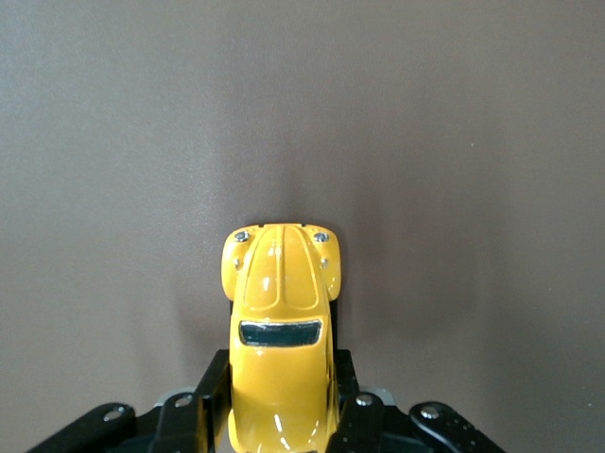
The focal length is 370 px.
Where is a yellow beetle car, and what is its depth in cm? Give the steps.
Position in the image: (280, 268)
Opposite edges: (230, 338), (332, 338)
Size in the image = 332 - 230 = 102 px
Actual size ≈ 3.7 cm
Depth = focal length * actual size / size in the image = 370 * 3.7 / 102 = 13.4 cm
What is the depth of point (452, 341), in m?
0.178
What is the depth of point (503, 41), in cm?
16.8
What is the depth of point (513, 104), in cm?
17.1
